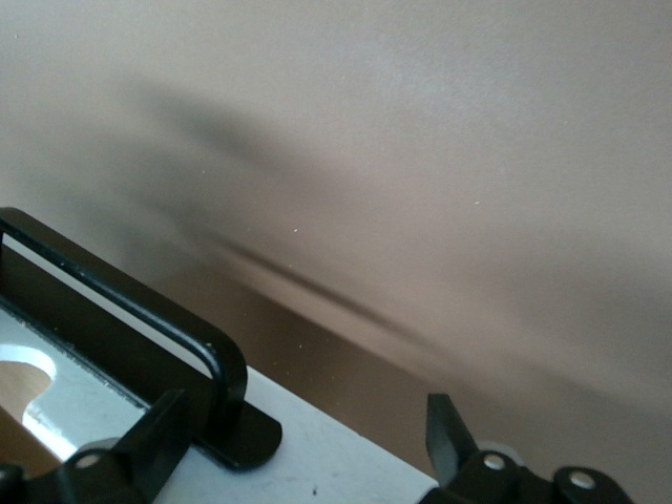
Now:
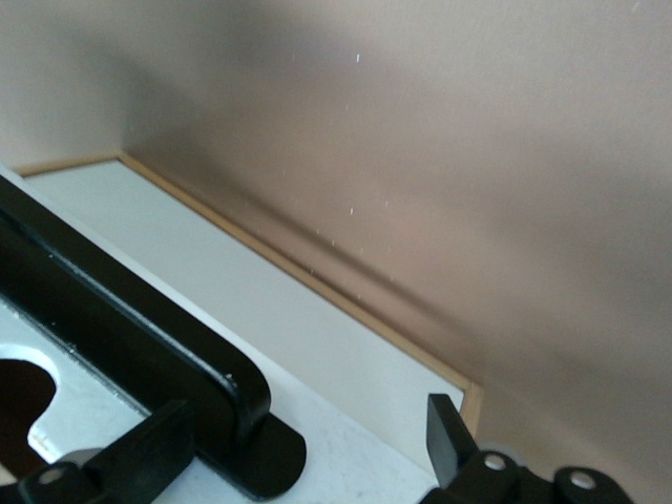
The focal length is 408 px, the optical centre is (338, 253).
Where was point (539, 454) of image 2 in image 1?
out of view
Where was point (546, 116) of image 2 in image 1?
[433, 274]
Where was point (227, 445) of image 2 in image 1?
moved
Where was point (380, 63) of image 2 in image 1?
[311, 236]
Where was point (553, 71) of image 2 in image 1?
[432, 244]
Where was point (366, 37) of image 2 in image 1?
[300, 218]
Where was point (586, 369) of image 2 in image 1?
hidden
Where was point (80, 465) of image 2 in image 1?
on the gripper
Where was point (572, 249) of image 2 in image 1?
[473, 376]
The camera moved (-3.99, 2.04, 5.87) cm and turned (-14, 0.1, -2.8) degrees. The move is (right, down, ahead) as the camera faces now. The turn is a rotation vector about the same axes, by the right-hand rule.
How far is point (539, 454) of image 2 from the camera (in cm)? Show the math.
Match in image 1: out of view, so can't triangulate
Estimated depth ~ 27.1 cm
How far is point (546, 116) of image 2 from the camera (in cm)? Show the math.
Match in image 1: (433, 274)
Lens distortion: small
With the camera's turn undone = (433, 274) rotated by (14, -0.1, 2.8) degrees = (435, 178)
Disparity in x = 435 - 546 = -111 px
Pixels from centre = 435 - 338 = 97 px
Depth = (focal length * move right - pixels from centre * move ahead) / disparity = (408 * (-3.99) - 97 * 5.87) / (-111) = (-1627.92 - 569.39) / (-111) = -2197.31 / (-111) = 19.8 cm
